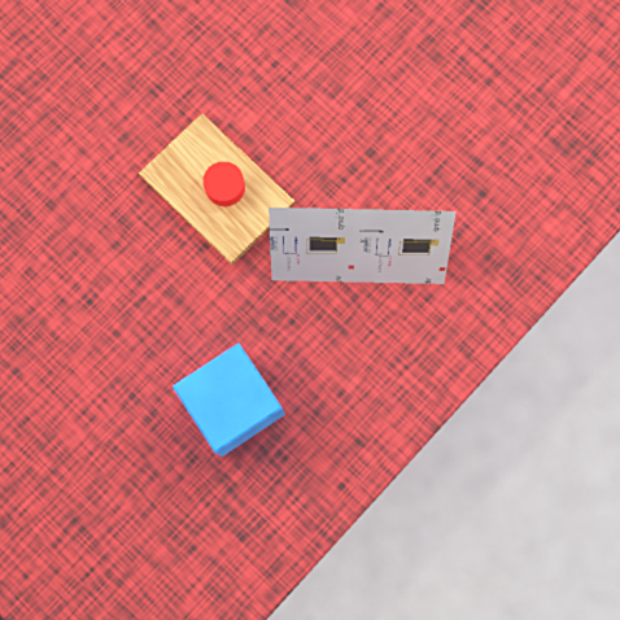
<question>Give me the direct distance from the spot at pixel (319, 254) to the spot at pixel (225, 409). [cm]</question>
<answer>about 13.8cm</answer>
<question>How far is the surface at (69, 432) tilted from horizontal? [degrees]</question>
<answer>about 0°</answer>
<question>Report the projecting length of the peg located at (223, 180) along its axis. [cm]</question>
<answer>about 1.6cm</answer>
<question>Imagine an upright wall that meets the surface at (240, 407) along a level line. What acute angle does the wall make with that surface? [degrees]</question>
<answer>about 90°</answer>
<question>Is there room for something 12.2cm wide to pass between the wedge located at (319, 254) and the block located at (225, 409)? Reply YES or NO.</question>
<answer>NO</answer>
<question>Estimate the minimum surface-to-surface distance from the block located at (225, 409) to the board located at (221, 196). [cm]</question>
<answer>about 7.0cm</answer>
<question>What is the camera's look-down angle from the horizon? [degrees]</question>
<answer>about 79°</answer>
